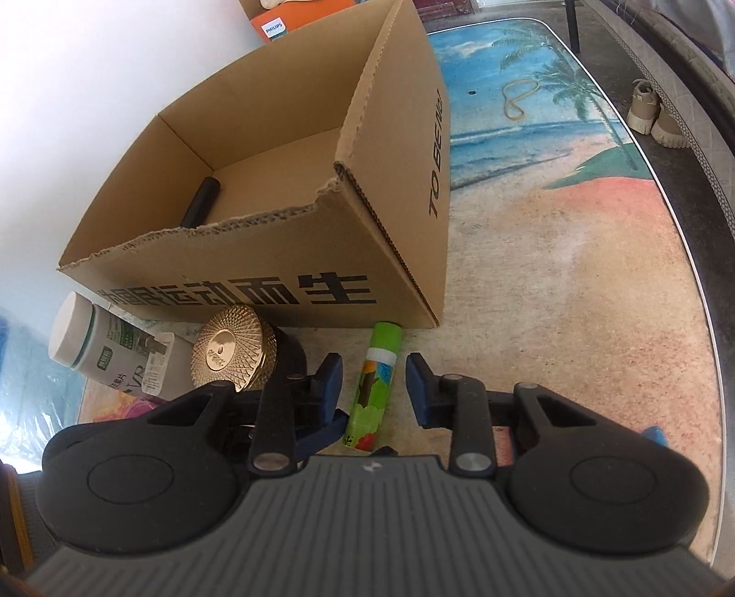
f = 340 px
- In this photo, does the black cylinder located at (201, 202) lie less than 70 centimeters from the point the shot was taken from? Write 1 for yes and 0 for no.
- 1
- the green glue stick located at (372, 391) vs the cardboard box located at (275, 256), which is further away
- the green glue stick
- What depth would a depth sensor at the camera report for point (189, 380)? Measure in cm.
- 19.4 centimeters
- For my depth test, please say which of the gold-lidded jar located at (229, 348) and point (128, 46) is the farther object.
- point (128, 46)
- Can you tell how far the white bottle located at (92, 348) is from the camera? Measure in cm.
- 16.7 centimeters
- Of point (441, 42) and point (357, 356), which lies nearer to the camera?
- point (357, 356)
